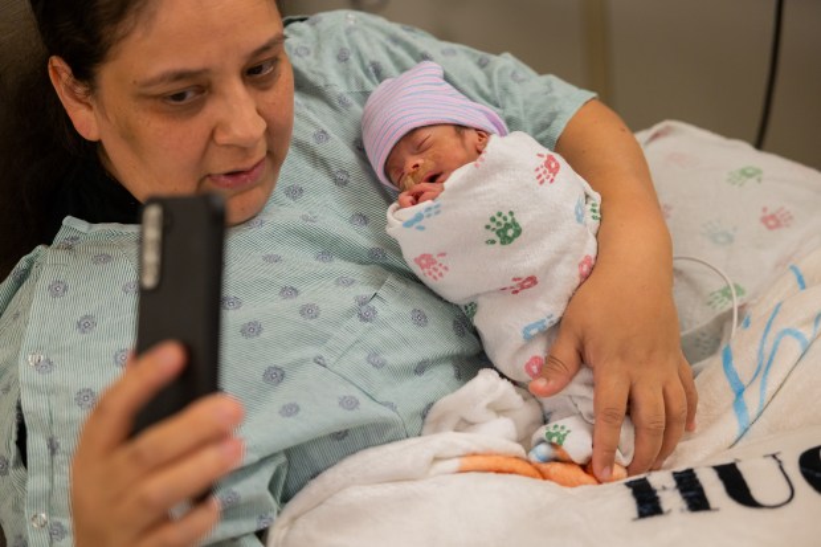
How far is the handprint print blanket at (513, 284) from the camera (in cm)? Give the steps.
Opposite edges: (419, 202), (588, 460)
True size ≈ 33.3 cm
Size in the image = √((588 - 419)² + (460 - 202)²) = 308 px
Focal length ≈ 910 px
Depth = focal length · true size / size in the image = 910 · 33.3 / 308 = 98.4 cm
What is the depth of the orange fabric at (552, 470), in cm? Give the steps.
Opposite edges: (457, 465), (625, 477)
True size ≈ 17.4 cm
Size in the image = √((625 - 457)² + (477 - 465)²) = 168 px
Depth = focal length · true size / size in the image = 910 · 17.4 / 168 = 94.2 cm
